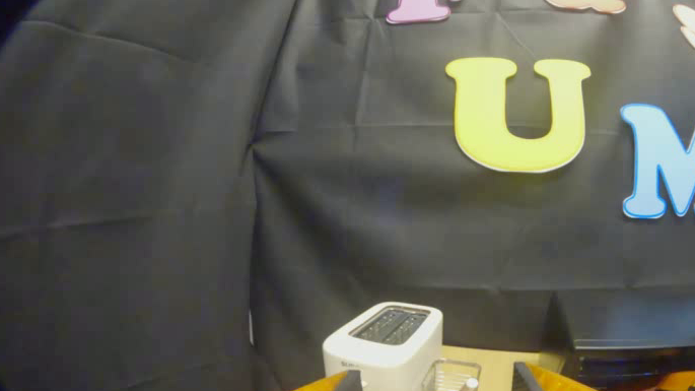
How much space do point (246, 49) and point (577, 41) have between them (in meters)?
0.867

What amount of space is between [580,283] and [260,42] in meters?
1.085

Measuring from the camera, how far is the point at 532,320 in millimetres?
596

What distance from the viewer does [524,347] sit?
0.596 metres

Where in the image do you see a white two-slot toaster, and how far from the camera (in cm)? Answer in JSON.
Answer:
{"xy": [384, 365], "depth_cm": 35.2}

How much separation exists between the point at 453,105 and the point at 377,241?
1.344 ft

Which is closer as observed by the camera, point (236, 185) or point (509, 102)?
point (509, 102)

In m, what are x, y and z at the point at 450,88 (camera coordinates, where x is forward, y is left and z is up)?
(0.718, -0.235, 0.299)

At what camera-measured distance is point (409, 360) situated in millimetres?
360

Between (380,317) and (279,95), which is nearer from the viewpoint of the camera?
(380,317)

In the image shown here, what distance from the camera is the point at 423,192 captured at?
0.721 metres

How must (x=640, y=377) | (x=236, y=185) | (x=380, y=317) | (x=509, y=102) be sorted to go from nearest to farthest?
1. (x=640, y=377)
2. (x=380, y=317)
3. (x=509, y=102)
4. (x=236, y=185)

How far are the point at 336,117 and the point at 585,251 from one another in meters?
0.713

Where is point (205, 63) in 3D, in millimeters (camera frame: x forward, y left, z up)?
(679, 367, 363)

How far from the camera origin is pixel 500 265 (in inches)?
25.12

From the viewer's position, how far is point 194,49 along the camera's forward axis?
2.124 ft

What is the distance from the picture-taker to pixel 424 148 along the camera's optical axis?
0.730 metres

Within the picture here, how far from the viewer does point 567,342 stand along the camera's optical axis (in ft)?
1.000
